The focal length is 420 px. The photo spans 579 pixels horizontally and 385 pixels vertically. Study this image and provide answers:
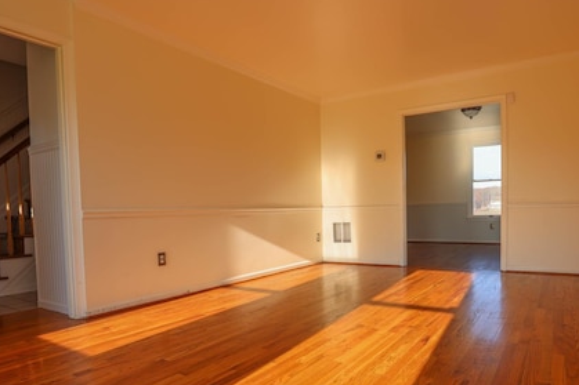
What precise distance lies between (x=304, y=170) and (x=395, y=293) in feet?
8.08

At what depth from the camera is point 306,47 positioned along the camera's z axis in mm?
4280

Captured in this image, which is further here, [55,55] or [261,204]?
[261,204]

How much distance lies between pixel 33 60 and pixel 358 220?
3.96 m

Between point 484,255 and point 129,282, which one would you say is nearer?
point 129,282

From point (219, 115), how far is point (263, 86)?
2.89 feet

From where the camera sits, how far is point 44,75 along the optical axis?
350cm

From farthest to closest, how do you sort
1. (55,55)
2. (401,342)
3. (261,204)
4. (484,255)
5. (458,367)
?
(484,255)
(261,204)
(55,55)
(401,342)
(458,367)

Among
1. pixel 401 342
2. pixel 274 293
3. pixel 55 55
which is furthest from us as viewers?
pixel 274 293

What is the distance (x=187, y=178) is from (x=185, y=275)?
35.5 inches

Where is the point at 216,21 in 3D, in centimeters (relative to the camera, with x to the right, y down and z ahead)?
(-60, -141, 370)

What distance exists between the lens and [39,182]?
356 cm

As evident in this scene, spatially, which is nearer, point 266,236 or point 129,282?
point 129,282

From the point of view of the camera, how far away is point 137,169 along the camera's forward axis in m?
3.58

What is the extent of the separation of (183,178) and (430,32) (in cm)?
260

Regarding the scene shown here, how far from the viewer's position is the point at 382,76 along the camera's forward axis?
5.14m

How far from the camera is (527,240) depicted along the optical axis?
457 centimetres

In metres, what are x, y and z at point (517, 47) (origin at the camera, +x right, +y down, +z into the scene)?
(2.26, -1.42, 4.22)

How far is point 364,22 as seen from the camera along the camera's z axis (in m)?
3.71

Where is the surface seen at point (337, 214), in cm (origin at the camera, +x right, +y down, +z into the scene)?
(69, 32, 593)

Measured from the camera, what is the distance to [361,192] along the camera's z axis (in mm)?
5747

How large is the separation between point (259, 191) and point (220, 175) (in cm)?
64

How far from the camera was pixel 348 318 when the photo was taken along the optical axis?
2897 mm
